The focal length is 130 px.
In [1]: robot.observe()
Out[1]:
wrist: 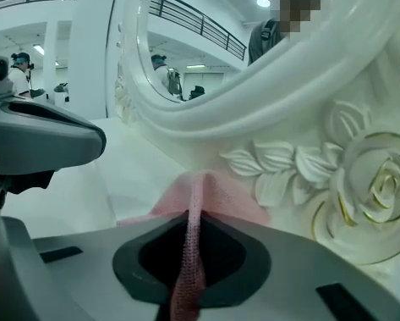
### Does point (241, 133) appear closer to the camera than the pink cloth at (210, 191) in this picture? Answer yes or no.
Yes

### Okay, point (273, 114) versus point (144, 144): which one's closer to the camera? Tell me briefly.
Point (273, 114).

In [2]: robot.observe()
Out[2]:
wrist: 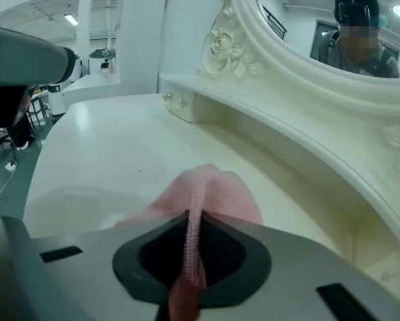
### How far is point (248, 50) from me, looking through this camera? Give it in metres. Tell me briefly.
0.213 m from the camera.

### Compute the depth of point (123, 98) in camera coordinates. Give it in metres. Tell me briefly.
Depth: 0.392 m.

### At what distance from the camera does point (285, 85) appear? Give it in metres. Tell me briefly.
About 0.185 m.

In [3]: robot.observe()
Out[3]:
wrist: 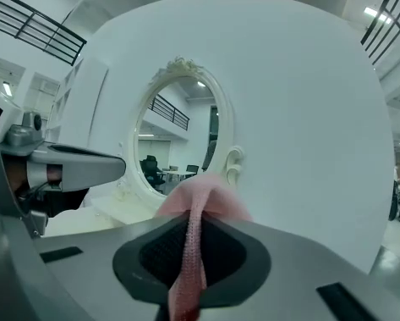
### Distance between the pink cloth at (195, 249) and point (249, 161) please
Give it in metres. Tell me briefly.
Somewhere around 0.391 m.

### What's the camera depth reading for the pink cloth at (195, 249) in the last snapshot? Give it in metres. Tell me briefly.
Somewhere near 0.096 m.

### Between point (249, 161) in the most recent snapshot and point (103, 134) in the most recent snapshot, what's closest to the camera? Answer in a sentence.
Point (249, 161) in the most recent snapshot is in front.

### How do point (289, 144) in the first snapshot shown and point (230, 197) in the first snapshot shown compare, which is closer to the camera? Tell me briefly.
Should be point (289, 144) in the first snapshot shown.

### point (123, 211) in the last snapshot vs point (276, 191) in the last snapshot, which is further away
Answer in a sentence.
Point (123, 211) in the last snapshot is farther.

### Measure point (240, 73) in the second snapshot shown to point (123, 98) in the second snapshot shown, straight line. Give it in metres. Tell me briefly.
About 0.405 m.

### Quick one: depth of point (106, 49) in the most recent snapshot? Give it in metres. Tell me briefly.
Looks like 0.849 m.

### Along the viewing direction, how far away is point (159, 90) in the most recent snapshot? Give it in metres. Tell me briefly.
Estimated at 0.568 m.

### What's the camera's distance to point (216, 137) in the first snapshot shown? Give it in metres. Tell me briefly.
Around 0.109 m.

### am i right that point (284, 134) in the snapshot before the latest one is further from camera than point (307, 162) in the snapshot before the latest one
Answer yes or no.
No

